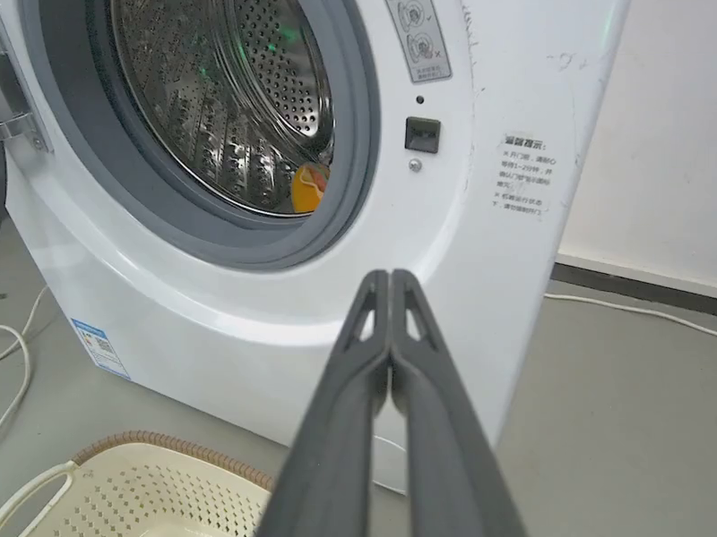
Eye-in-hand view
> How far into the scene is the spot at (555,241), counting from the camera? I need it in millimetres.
Looks like 264mm.
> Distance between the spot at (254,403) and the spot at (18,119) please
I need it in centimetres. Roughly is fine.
40cm or so.
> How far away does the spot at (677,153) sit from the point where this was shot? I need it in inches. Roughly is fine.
Close to 26in.
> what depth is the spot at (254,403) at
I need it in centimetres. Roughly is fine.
Depth: 56cm.
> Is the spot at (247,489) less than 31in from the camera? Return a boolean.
true
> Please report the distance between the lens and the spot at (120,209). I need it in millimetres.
It's 473mm away.
